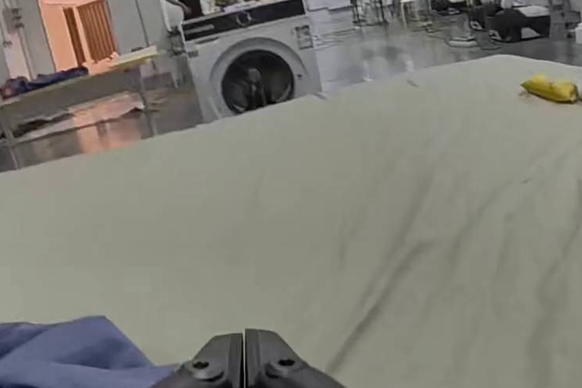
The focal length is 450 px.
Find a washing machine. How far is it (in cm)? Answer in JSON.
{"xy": [252, 60], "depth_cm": 213.5}
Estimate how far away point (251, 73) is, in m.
2.170
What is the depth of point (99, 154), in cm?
109.0
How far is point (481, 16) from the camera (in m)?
5.034
